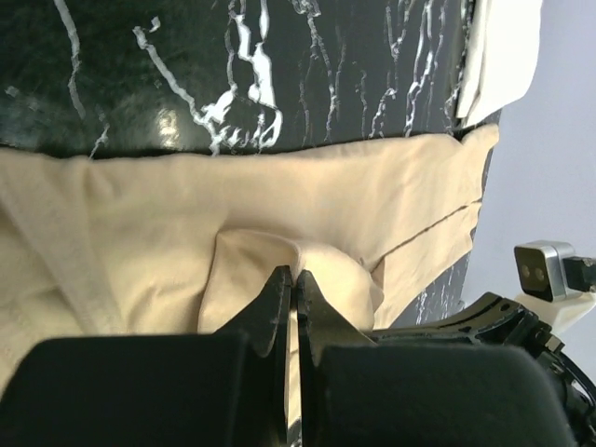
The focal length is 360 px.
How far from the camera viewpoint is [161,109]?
14.8 cm

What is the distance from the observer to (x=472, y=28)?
15.41 inches

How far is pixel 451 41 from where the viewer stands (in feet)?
1.191

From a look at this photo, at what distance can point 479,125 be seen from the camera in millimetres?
524

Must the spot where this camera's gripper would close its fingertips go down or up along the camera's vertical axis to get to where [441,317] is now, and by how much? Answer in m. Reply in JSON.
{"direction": "down", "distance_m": 0.158}

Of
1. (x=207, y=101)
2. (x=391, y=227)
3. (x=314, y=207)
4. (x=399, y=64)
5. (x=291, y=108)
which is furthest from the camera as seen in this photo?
(x=391, y=227)

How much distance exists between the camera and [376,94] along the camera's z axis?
27.8cm

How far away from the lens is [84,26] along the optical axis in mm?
119

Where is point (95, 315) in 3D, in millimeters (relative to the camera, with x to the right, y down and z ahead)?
(-83, 36, 147)

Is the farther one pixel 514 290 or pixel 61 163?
pixel 514 290

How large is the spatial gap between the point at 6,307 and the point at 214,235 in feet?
0.290

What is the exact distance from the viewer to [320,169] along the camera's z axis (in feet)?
0.782

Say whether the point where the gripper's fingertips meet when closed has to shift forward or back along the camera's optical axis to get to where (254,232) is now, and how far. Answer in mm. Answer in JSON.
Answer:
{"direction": "forward", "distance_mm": 37}

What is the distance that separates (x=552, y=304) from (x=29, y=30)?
1.085ft

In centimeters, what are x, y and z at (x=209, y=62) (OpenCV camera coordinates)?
(-4.0, -7.3, 15.9)

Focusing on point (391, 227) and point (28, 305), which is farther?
point (391, 227)

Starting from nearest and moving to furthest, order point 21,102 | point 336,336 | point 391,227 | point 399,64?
1. point 336,336
2. point 21,102
3. point 399,64
4. point 391,227

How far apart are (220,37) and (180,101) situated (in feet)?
0.115

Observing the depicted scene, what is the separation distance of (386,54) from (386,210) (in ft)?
0.449

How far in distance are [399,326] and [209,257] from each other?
37.9cm

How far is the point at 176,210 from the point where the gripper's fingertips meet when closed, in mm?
63

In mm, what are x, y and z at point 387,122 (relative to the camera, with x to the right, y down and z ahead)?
(75, -88, 307)

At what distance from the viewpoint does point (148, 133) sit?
0.482 ft

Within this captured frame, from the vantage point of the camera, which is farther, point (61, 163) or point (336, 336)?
point (61, 163)

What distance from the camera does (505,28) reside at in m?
0.425

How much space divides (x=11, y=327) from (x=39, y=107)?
0.077 meters

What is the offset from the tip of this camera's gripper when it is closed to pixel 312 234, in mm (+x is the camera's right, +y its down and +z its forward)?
(11, -14, 108)
